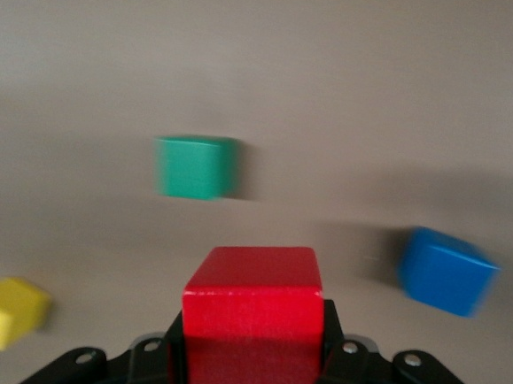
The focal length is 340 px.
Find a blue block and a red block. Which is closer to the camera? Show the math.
Blue block: pixel (446, 273), depth ≈ 26.2 cm
Red block: pixel (252, 298), depth ≈ 12.3 cm
Comparison: 12.3 < 26.2
Closer: red block
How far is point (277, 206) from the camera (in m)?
0.323
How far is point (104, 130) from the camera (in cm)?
34.1
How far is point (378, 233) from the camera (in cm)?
31.1
